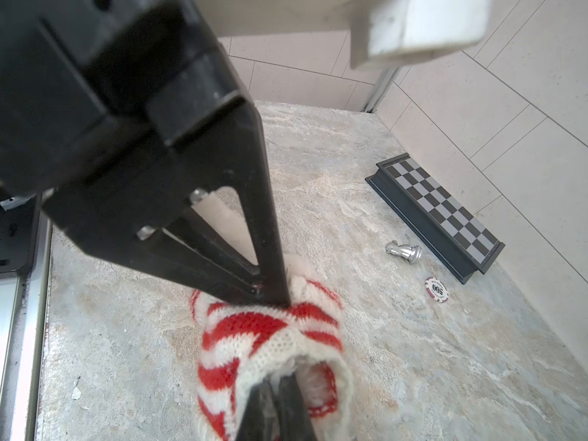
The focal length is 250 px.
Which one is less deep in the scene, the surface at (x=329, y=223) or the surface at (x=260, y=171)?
Depth-wise, of the surface at (x=329, y=223) and the surface at (x=260, y=171), the nearer is the surface at (x=260, y=171).
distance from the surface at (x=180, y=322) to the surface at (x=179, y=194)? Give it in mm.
The straight-line distance between the surface at (x=180, y=322) and the surface at (x=179, y=194) is 221 mm.
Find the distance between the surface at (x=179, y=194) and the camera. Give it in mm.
Along the camera's viewing axis, the surface at (x=179, y=194) is 69 mm out.
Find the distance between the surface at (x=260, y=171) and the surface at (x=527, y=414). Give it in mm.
distance from the surface at (x=260, y=171) to the surface at (x=527, y=414) is roughly 492 mm
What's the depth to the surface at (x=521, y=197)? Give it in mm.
In this image, the depth of the surface at (x=521, y=197) is roughly 531 mm.
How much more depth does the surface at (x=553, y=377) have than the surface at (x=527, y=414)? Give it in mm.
The camera's distance to the surface at (x=553, y=377) is greater than its distance to the surface at (x=527, y=414) by 60 mm.
